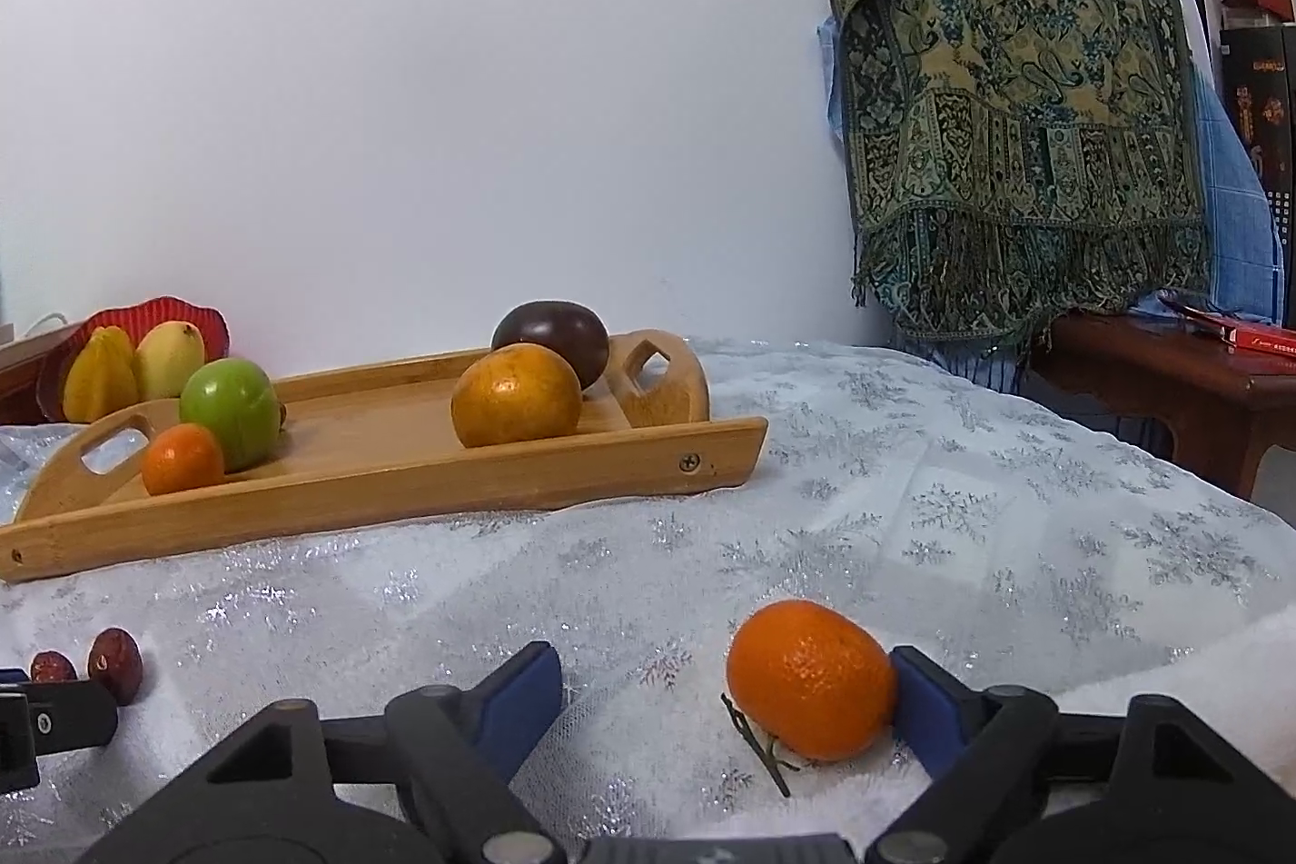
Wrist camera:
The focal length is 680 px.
Let me know the depth of the patterned green fringed fabric near 1016,66.
(A) 132.1 centimeters
(B) 31.3 centimeters
(C) 64.4 centimeters
(D) 271.2 centimeters
(C) 64.4 centimeters

Please work out how wide the small orange round fruit near 805,669 is.
(A) 6.3 centimeters
(B) 1.9 centimeters
(C) 3.4 centimeters
(D) 1.0 centimeters
(C) 3.4 centimeters

Say the depth of the green fruit near 229,394.
(A) 10.0 centimeters
(B) 16.3 centimeters
(C) 26.6 centimeters
(C) 26.6 centimeters

Camera distance of the small orange round fruit near 805,669?
(A) 18.1 centimeters
(B) 11.9 centimeters
(B) 11.9 centimeters

